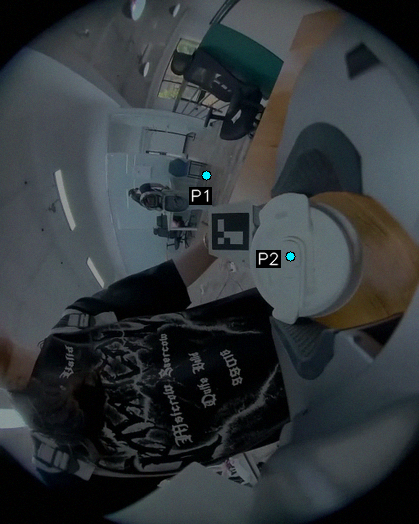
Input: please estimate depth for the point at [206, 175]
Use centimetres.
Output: about 248.6 cm
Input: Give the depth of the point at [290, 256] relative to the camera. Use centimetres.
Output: about 6.2 cm
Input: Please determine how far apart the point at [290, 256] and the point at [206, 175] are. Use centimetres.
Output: about 307.2 cm
